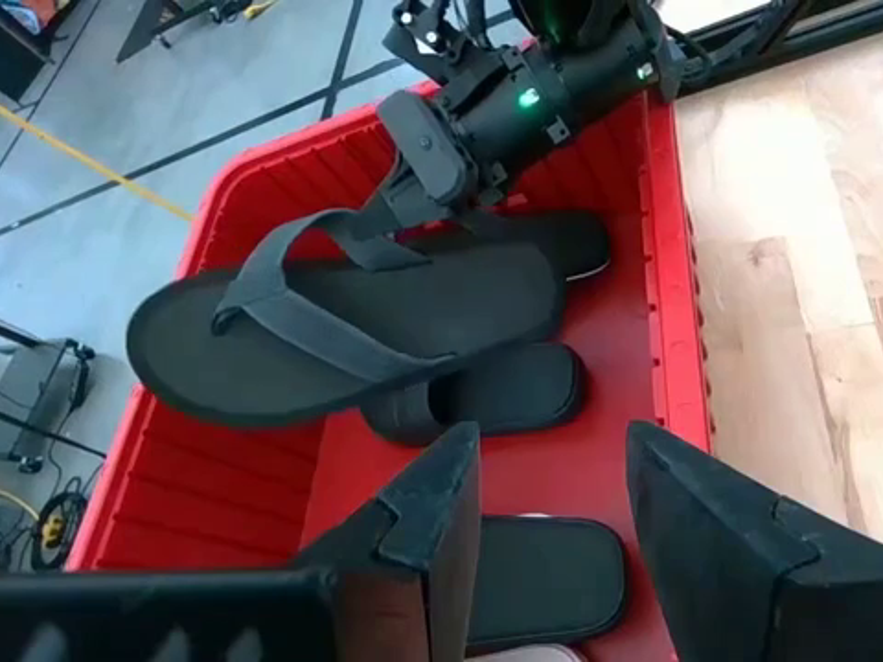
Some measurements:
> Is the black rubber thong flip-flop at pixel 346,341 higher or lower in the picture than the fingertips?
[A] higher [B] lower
[A] higher
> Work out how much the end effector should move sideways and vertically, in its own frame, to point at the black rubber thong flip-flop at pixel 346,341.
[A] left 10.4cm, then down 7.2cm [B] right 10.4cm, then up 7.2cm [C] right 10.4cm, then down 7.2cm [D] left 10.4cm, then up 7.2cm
[A] left 10.4cm, then down 7.2cm
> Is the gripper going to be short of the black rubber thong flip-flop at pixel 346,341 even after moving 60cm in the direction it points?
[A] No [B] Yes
[A] No
